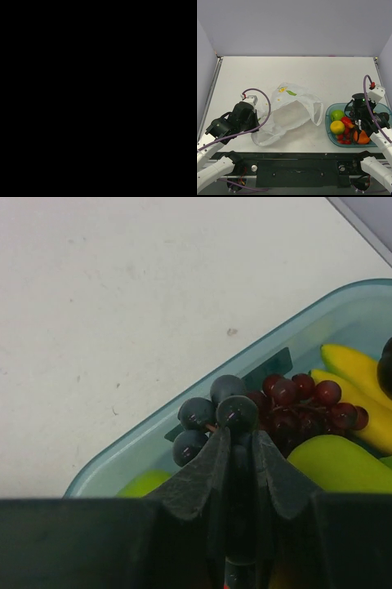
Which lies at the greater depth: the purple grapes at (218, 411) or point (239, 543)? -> the purple grapes at (218, 411)
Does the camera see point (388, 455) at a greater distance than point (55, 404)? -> nope
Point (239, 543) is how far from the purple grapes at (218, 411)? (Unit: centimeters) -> 6 cm
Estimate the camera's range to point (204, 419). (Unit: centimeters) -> 17 cm
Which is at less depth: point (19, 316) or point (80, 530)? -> point (80, 530)
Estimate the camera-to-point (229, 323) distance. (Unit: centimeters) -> 38 cm
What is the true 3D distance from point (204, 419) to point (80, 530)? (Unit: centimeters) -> 14 cm
